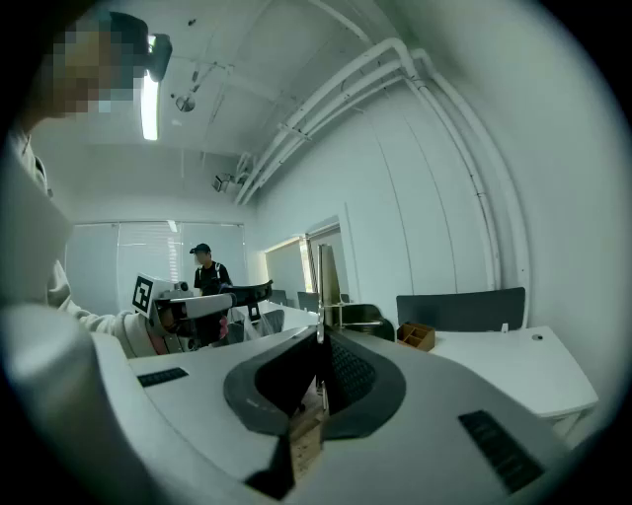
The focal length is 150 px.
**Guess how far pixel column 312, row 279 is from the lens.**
1.99 metres

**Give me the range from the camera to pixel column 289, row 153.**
1.69 metres

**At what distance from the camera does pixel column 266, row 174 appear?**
2.02 metres

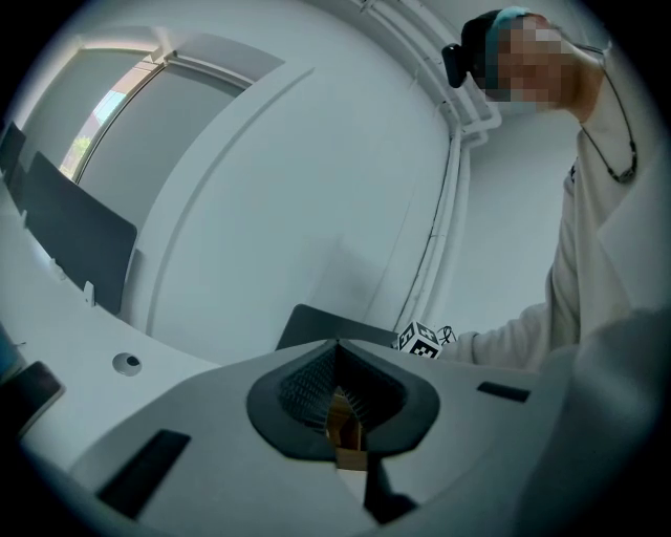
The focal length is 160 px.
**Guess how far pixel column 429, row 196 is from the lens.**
0.82 metres

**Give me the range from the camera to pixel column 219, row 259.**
0.40 metres

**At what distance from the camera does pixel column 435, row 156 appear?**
0.84 metres

